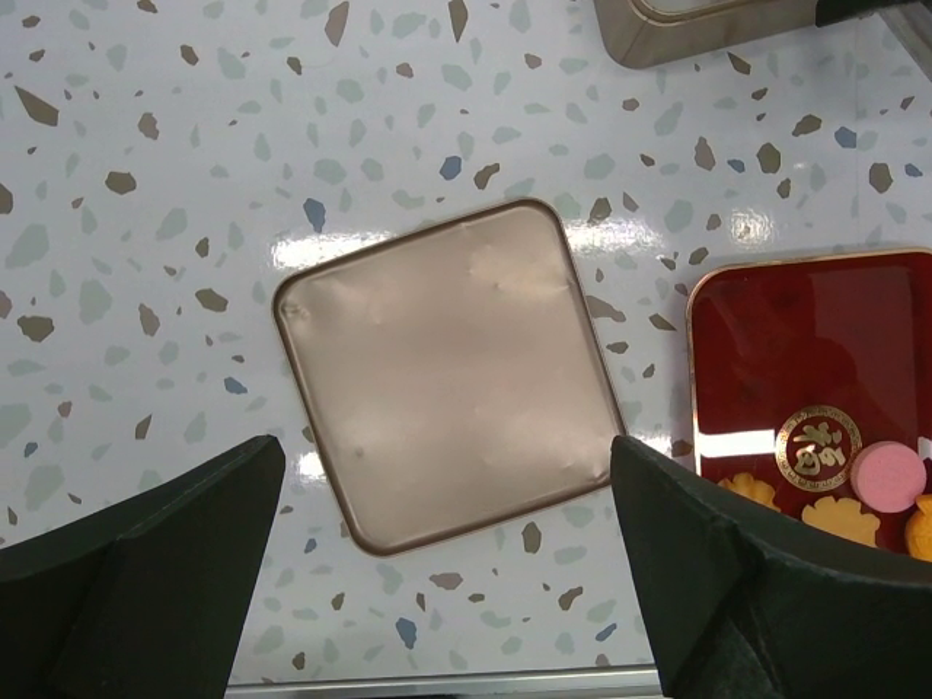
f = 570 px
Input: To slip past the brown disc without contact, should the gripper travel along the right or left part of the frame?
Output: left
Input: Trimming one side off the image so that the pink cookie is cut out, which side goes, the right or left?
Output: right
